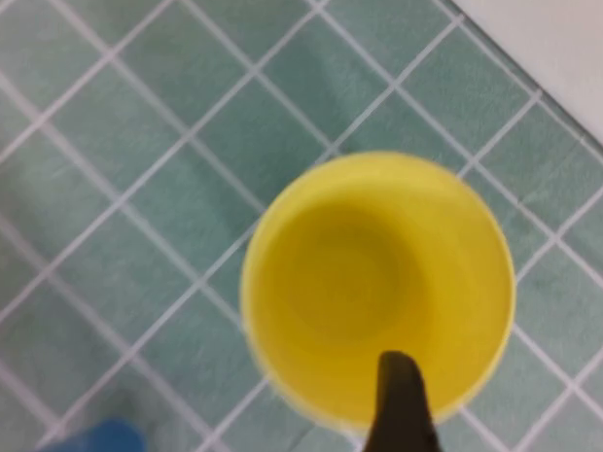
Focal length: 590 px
### Where along the depth axis is point column 49, row 252, counting from the camera?
~25.8 centimetres

### point column 168, row 15 further than 18 centimetres from cam
(yes/no)
yes

### Compute the depth of point column 275, row 260 in camera coordinates.
~26.1 centimetres

### Tell me how far into the scene point column 30, row 421 sits, measured from the camera.
~25.0 centimetres

